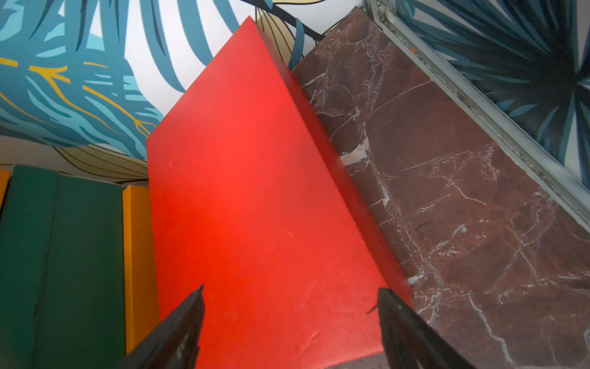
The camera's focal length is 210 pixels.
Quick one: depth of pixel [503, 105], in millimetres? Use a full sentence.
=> The distance from the camera to pixel [503, 105] is 236 millimetres.
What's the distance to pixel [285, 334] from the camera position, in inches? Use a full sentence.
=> Looking through the camera, pixel [285, 334] is about 6.2 inches away.
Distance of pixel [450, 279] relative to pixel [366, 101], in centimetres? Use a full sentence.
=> The straight-line distance between pixel [366, 101] and pixel [450, 279] is 21.4 centimetres.
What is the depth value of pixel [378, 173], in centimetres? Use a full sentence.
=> Along the camera's viewing axis, pixel [378, 173] is 25.7 centimetres out.
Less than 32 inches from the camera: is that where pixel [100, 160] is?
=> yes
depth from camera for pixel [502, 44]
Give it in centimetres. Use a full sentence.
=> The depth of pixel [502, 44] is 19.2 centimetres.
